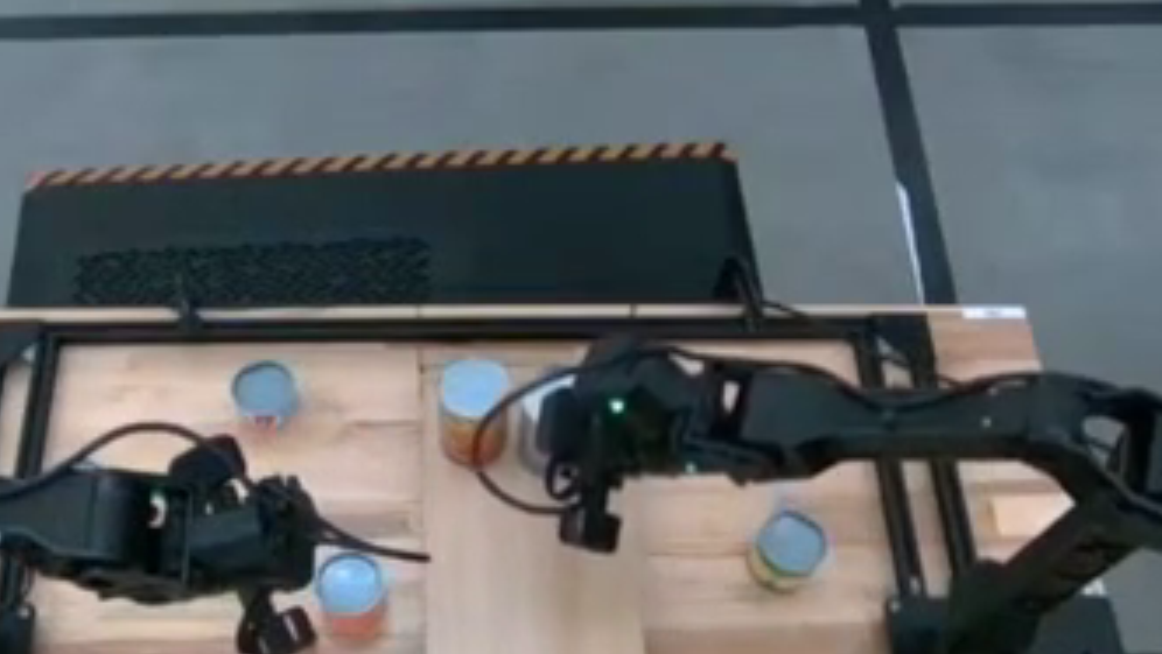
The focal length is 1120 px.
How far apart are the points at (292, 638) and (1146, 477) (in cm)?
58.9
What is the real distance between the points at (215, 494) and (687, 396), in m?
0.377
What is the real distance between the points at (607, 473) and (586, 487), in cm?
2.2
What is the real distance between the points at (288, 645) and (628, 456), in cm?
30.4
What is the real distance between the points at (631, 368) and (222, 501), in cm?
34.0
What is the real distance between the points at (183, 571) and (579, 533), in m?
0.329
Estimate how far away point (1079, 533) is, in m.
0.758
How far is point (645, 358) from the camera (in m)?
0.793
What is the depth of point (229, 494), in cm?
89.8
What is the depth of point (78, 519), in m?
0.718
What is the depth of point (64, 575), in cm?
73.8
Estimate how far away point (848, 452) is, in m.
0.772
